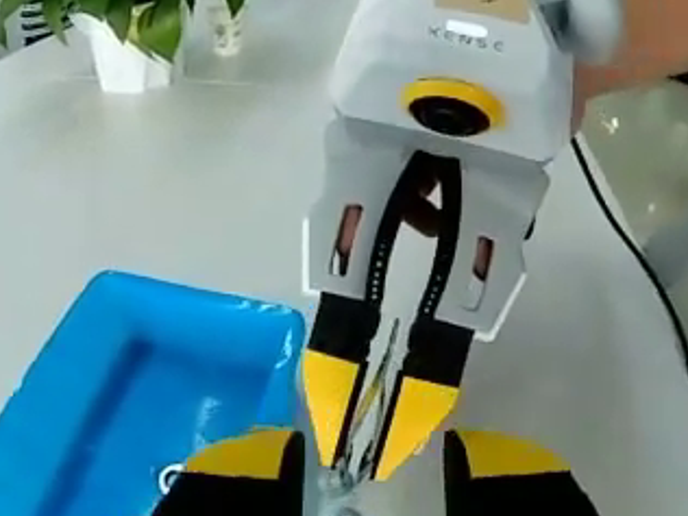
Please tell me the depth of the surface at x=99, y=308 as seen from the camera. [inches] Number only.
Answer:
8.9
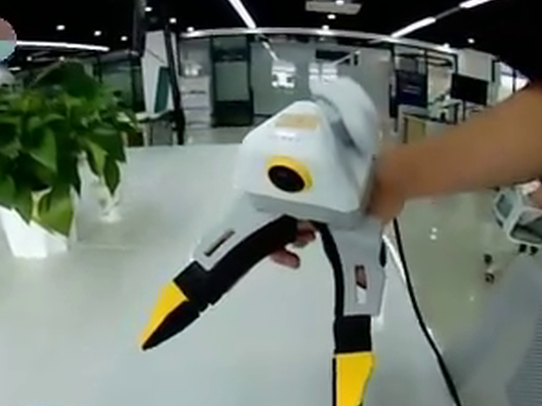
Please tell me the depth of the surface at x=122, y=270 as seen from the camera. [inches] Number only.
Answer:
22.1
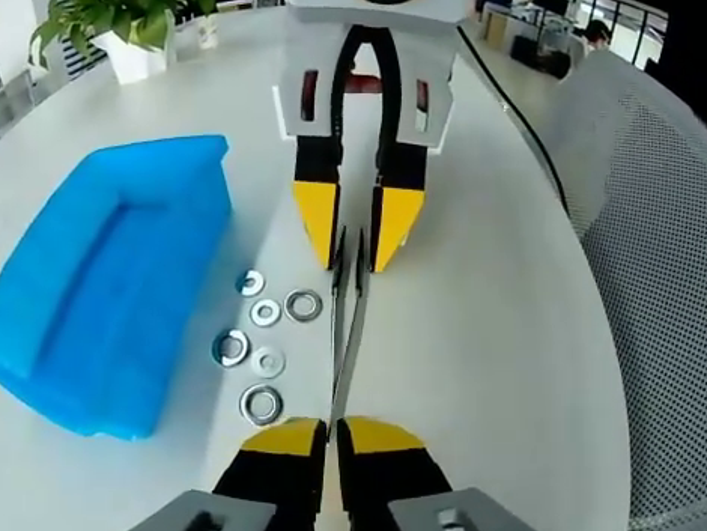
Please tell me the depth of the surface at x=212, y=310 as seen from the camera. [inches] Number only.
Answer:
6.0
